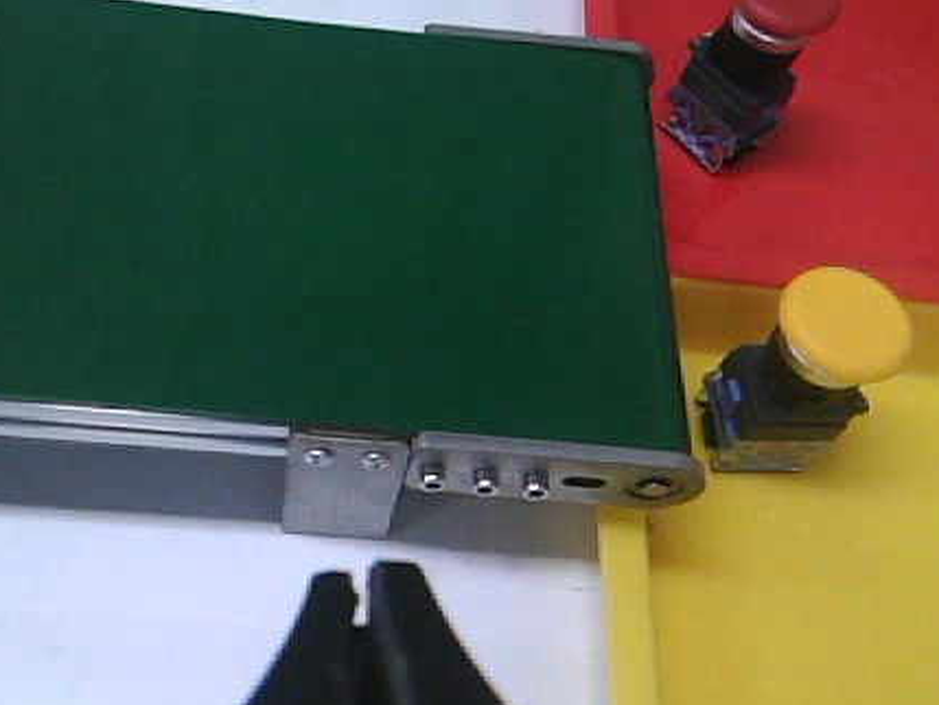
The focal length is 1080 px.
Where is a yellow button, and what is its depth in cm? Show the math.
Pixel: (845, 327)
Edge pixels: (780, 327), (909, 327)
Size in the image = 909 - 780 = 129 px
Real size ~ 3.7 cm
Depth = focal length * real size / size in the image = 1080 * 3.7 / 129 = 31.0 cm
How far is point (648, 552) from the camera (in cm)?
34.6
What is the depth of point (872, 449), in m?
0.374
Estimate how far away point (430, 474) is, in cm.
28.8
